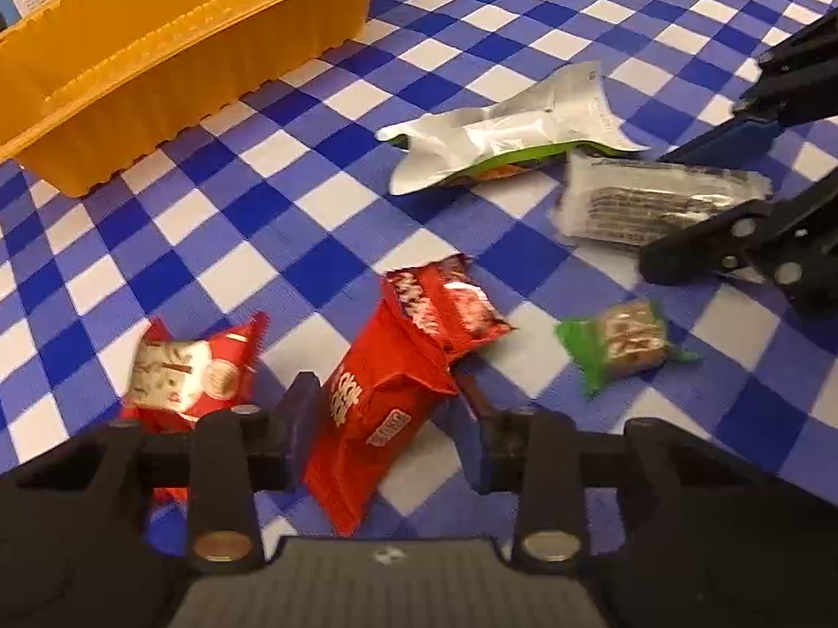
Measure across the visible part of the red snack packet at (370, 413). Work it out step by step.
Physical size: about 2.9 cm
Opposite edges: (327, 381), (409, 442)
Size in the image = sqrt((409 - 327)^2 + (442 - 381)^2) = 102 px
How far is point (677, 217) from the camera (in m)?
0.186
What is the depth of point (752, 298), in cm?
17.7
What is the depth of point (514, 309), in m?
0.196
